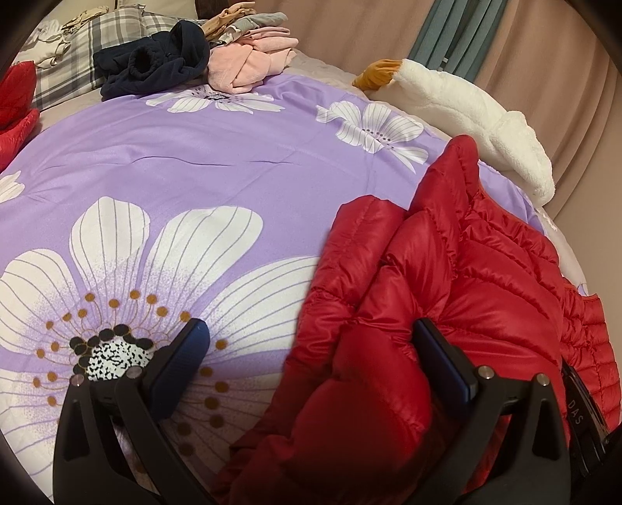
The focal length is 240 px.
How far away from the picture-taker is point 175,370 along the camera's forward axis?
0.226 ft

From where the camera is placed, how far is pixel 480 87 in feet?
2.302

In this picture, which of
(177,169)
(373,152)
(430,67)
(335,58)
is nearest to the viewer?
(177,169)

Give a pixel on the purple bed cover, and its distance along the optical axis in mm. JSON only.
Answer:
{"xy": [194, 163], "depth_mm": 177}

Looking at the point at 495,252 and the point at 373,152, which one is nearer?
the point at 495,252

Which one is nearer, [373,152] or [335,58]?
[373,152]

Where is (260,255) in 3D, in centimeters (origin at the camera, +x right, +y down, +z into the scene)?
(-2.9, 0.0, 13.3)

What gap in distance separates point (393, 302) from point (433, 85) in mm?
557

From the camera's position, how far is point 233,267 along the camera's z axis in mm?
121

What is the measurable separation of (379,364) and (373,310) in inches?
1.05

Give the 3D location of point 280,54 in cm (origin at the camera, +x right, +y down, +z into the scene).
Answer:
(-7.6, -47.5, 41.4)

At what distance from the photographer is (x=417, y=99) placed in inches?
16.78

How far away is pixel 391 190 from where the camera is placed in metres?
0.257

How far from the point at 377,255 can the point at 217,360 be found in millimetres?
83

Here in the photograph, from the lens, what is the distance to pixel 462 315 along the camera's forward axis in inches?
3.83

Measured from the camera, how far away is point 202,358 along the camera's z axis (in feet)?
0.280

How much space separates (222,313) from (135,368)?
49mm

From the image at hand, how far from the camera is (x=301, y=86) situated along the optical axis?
410mm
